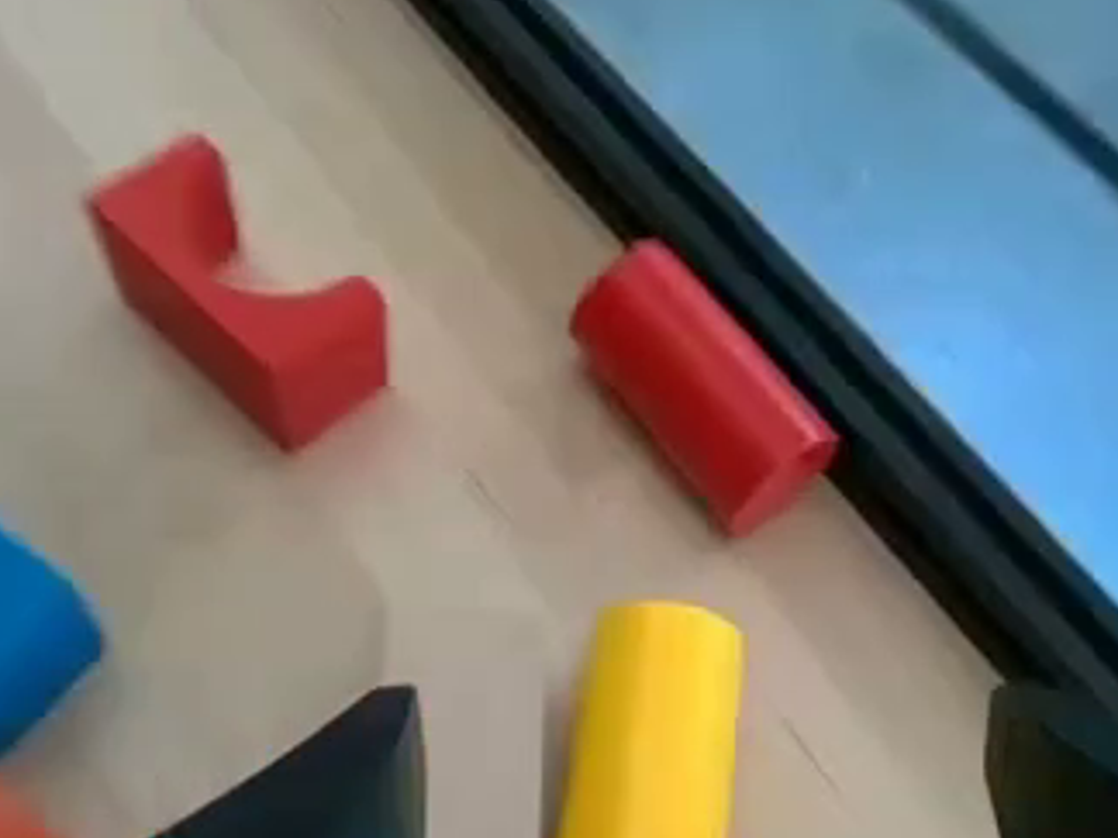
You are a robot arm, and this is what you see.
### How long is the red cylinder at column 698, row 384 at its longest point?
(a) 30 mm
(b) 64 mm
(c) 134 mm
(b)

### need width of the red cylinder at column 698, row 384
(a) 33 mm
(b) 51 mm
(a)

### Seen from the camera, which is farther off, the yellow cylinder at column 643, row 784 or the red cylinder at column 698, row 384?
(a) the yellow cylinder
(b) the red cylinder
(b)

